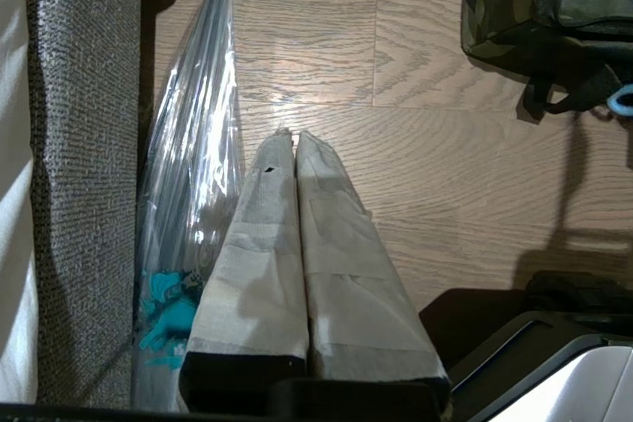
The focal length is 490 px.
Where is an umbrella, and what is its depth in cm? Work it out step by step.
Position in the image: (194, 168)
Endpoints: (149, 150), (241, 168)
Apparent size = √((241 - 149)² + (168 - 150)²) = 94 px
True size ≈ 10.9 cm
Distance = focal length × true size / apparent size = 490 × 10.9 / 94 = 56.8 cm
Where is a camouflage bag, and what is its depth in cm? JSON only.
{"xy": [594, 3], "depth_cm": 41.5}
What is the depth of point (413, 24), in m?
0.585
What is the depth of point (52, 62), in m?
0.280
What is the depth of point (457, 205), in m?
0.584
